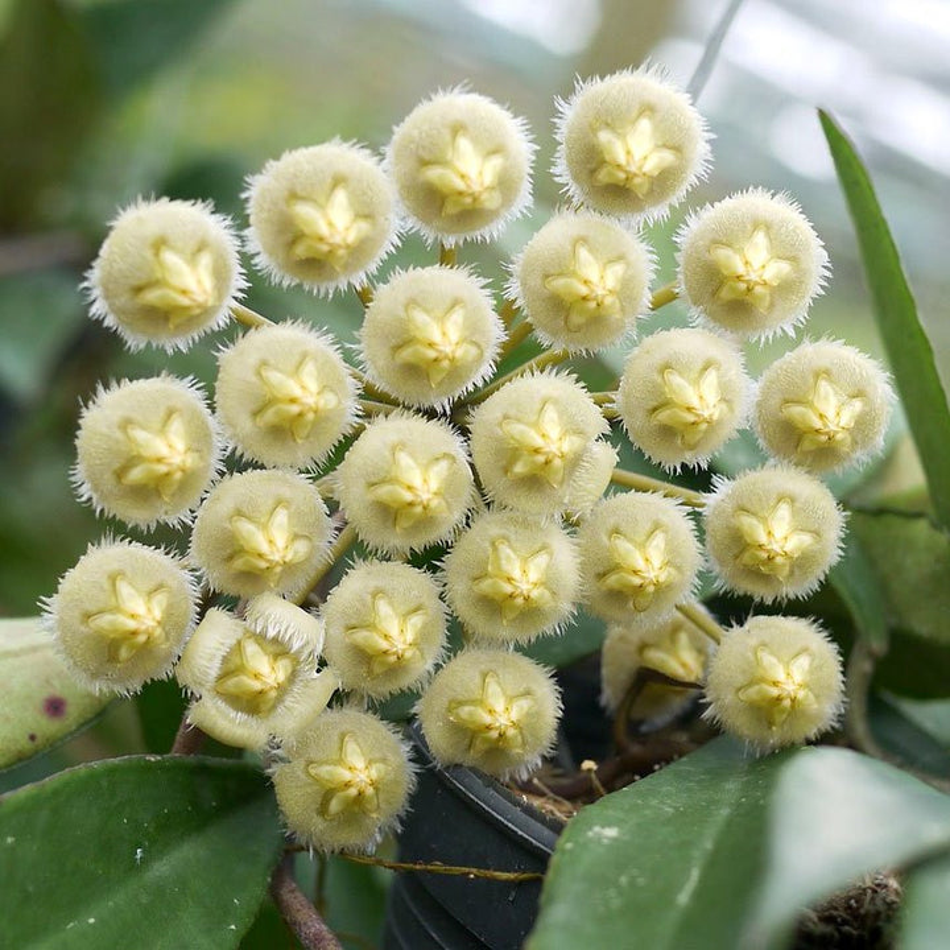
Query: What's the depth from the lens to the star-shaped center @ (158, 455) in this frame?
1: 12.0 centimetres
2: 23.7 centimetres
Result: 1
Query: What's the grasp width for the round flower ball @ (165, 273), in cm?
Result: 1.0 centimetres
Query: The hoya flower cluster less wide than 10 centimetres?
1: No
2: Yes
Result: 2
